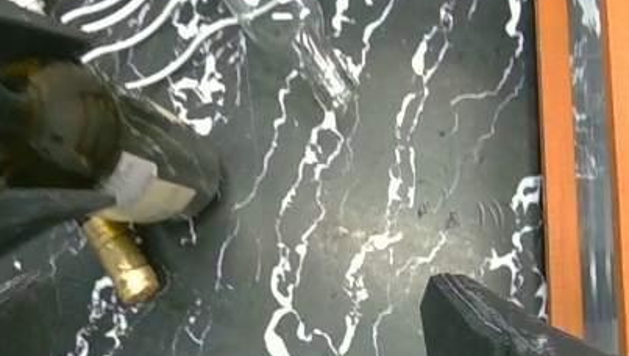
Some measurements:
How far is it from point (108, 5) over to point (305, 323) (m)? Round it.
Somewhere around 0.30 metres.
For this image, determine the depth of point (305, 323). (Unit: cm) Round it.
About 47 centimetres from the camera.
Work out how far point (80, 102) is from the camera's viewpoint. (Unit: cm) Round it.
Close to 31 centimetres.
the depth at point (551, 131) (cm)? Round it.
The depth is 47 centimetres.
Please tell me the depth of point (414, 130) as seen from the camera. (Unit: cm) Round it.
That's 50 centimetres.
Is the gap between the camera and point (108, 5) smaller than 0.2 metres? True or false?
False
